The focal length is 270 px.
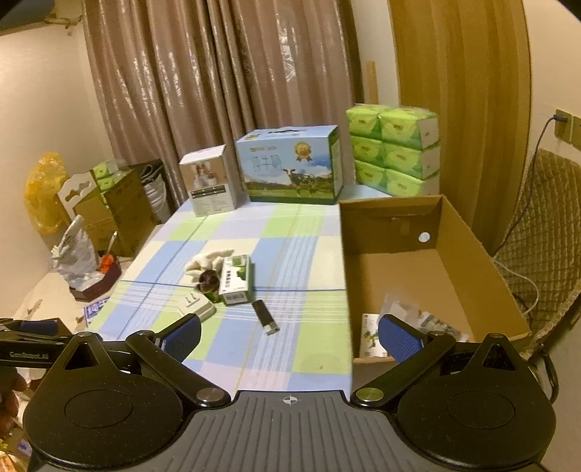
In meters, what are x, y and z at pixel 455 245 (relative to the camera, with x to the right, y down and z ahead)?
(0.296, -0.011, 0.424)

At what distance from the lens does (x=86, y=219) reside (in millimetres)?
1125

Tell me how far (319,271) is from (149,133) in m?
1.70

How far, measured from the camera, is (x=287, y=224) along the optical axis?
70.3cm

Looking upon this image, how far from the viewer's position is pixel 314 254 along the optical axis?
588 mm

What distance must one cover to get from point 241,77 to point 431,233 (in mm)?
1381

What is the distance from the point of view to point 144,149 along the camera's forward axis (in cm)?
168.3

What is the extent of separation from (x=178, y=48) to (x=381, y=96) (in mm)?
1279

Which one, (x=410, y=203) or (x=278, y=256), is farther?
(x=278, y=256)

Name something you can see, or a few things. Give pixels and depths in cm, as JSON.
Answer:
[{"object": "open cardboard box", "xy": [428, 276], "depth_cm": 47.3}]

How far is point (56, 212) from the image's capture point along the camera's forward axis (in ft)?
3.83

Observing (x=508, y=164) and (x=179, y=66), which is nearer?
(x=508, y=164)

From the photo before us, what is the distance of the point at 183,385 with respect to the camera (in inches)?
2.37

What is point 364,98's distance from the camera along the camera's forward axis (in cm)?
128.8

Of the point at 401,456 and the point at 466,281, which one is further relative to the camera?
the point at 466,281

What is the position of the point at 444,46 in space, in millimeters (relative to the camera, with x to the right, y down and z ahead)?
(437, -580, 510)

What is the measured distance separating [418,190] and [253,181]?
467 mm

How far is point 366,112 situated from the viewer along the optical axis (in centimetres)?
65.2
